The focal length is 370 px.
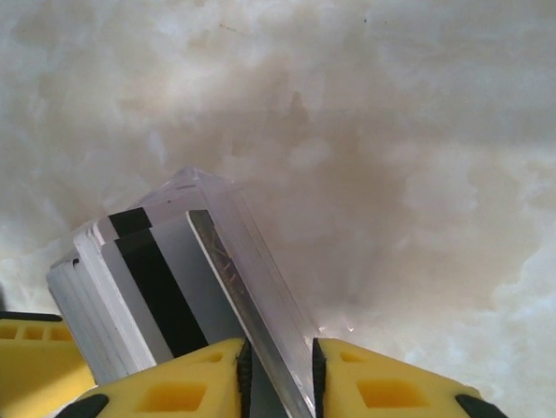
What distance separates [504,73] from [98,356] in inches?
7.24

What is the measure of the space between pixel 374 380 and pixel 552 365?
0.387ft

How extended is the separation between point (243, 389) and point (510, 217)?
0.382ft

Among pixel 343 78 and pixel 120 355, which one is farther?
pixel 343 78

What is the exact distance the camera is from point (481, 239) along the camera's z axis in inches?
5.63

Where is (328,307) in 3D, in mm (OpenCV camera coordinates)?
(23, 45, 168)

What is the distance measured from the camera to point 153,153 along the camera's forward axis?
18.8 centimetres

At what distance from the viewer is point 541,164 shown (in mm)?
133

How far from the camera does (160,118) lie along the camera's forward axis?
18.3 cm

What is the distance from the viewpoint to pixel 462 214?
0.472 feet

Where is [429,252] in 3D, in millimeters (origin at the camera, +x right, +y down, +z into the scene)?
(62, 18, 150)

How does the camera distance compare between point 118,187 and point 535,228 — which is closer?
point 535,228

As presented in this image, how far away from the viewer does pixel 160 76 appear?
18.0 cm

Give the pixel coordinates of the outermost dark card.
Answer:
(227, 277)

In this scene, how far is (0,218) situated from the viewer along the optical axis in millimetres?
234

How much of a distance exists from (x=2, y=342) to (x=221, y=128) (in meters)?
0.14

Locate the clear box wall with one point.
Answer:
(261,260)

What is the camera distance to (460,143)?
0.462ft

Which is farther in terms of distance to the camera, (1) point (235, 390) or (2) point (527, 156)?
(2) point (527, 156)
